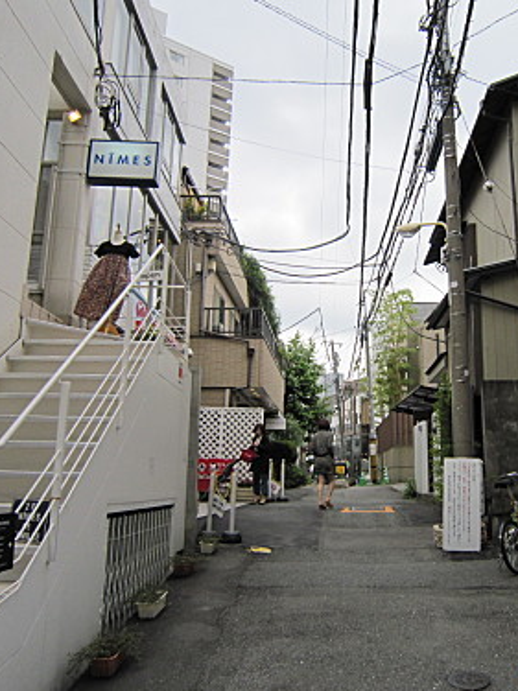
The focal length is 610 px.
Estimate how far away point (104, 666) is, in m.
4.035
